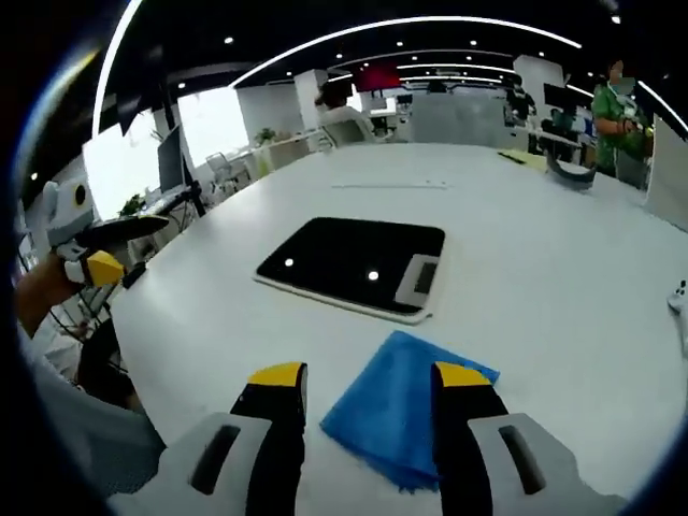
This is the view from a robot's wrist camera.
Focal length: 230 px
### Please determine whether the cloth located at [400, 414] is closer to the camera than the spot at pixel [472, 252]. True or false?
True.

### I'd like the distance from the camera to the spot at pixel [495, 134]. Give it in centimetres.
Roughly 76.4cm.

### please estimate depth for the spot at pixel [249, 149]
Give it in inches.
Approximately 142.0in.

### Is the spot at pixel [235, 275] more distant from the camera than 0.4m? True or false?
False.

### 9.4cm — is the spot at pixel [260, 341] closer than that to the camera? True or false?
False.

